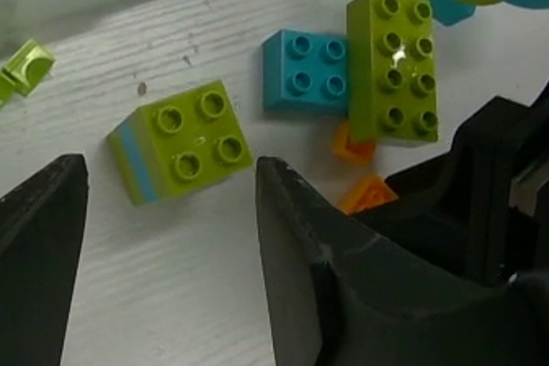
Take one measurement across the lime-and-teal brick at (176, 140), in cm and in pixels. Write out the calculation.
Physical size ≈ 3.1 cm
Edges: (162, 100), (194, 191)
Size in the image = √((194 − 162)² + (191 − 100)²) = 96 px
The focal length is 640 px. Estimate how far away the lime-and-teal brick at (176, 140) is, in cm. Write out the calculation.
Depth = focal length × physical size ÷ size in the image = 640 × 3.1 ÷ 96 = 20.7 cm
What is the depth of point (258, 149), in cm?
28.2
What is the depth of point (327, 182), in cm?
28.9
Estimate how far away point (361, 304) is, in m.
0.062
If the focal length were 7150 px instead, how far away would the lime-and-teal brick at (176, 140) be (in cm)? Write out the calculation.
Depth = focal length × physical size ÷ size in the image = 7150 × 3.1 ÷ 96 = 230.9 cm
